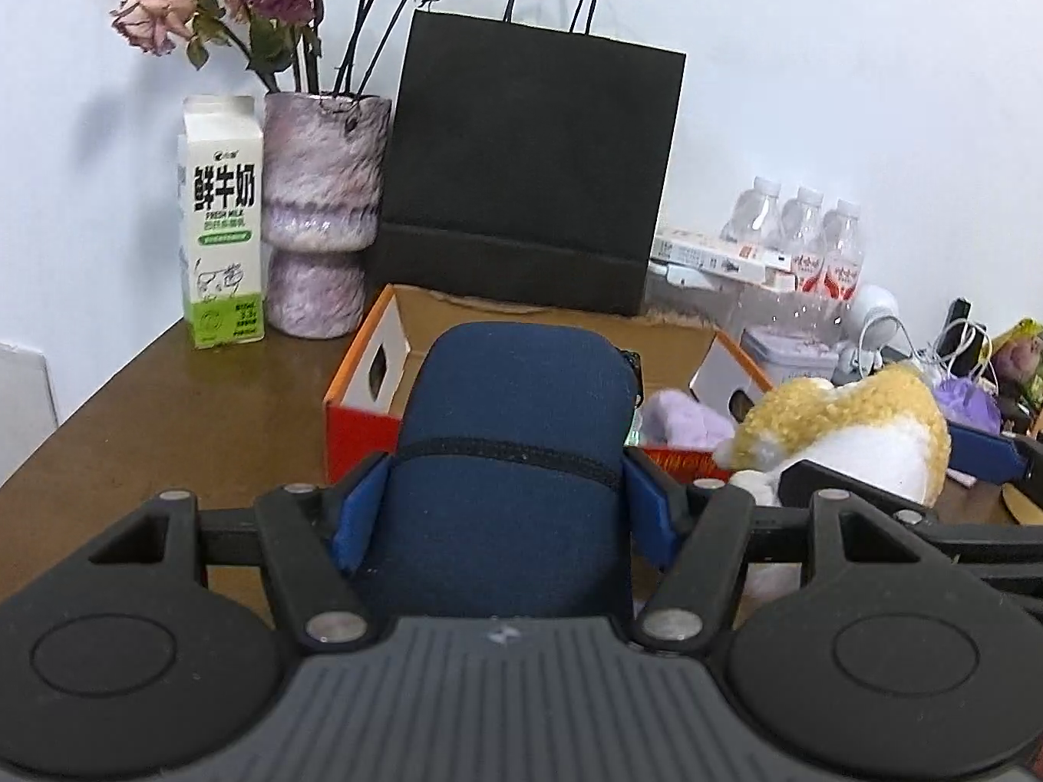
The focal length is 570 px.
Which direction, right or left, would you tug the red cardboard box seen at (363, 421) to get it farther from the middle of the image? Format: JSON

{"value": "left"}

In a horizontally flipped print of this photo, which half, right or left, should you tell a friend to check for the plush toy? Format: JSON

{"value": "left"}

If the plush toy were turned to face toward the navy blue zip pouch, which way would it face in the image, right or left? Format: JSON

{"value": "left"}

